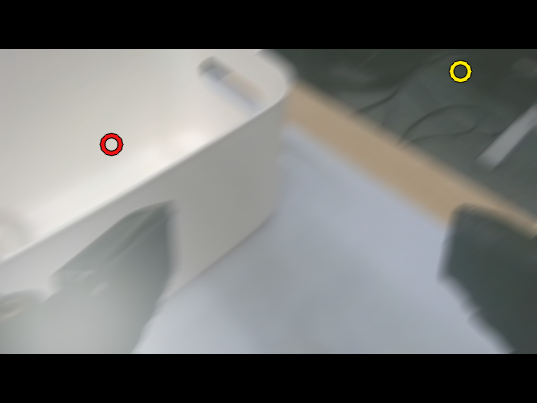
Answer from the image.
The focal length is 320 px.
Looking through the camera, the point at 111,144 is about 336 millimeters away.
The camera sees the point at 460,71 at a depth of 1612 millimeters.
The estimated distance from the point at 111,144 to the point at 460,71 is 1816 millimeters.
